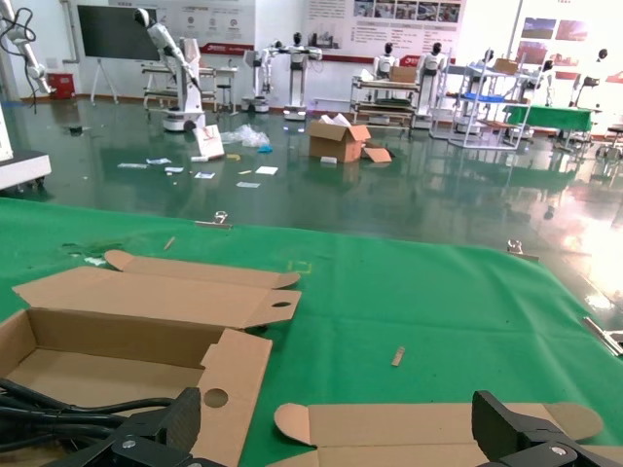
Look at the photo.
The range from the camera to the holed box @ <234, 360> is 343 mm.
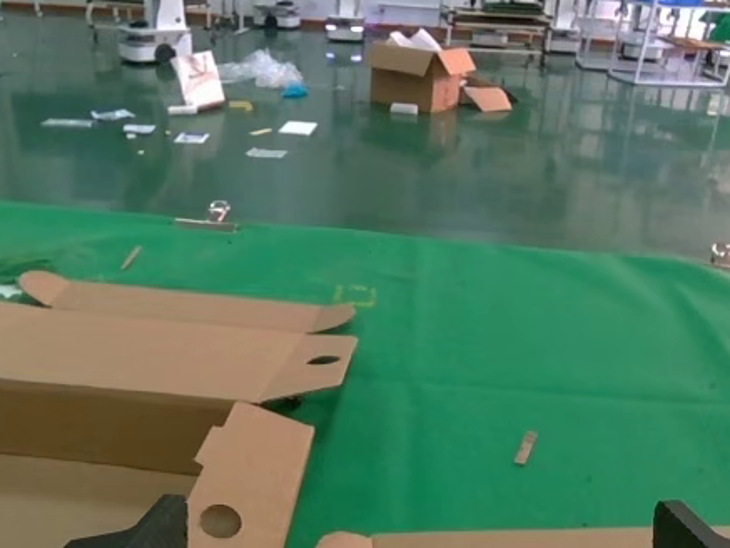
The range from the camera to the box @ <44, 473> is 415 mm.
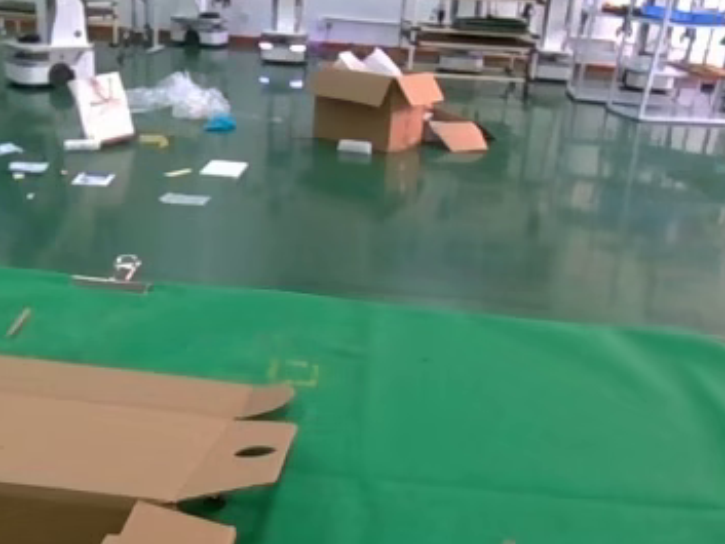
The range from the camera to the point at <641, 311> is 2599 mm.
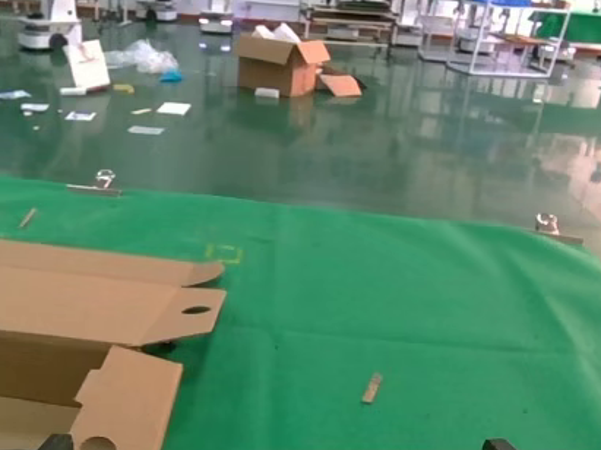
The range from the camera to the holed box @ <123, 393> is 339 mm.
